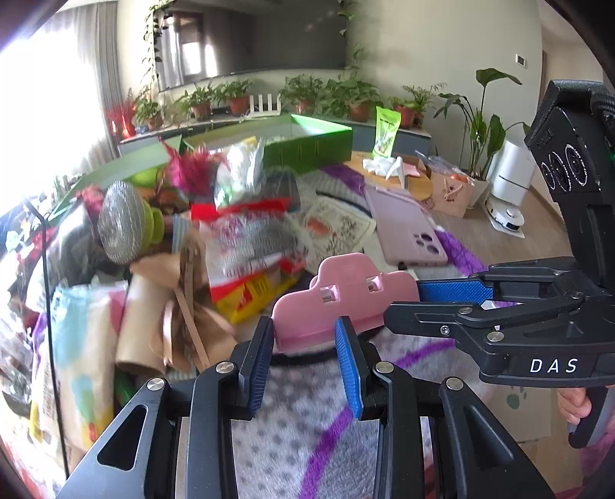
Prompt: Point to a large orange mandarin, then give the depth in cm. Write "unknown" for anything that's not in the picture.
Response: unknown

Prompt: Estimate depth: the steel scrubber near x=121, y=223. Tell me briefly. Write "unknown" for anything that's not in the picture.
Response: The steel scrubber near x=121, y=223 has a depth from the camera of 16.1 cm.

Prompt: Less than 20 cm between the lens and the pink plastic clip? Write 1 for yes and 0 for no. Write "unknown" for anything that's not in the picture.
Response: 1

